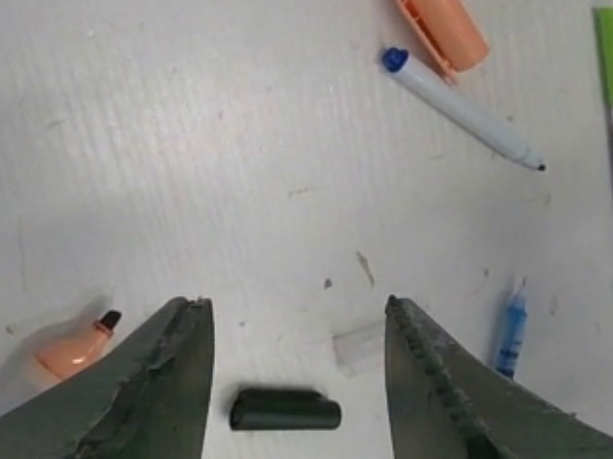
Which direction in the camera image, left or right, would you advise sending the gripper so it ends up nearer the blue pen seen at 514,316?
Answer: Right.
Which of the gripper's sides, right or left, faces the thin white pen seen at 489,129 from the wrist camera's view?
Answer: Right.
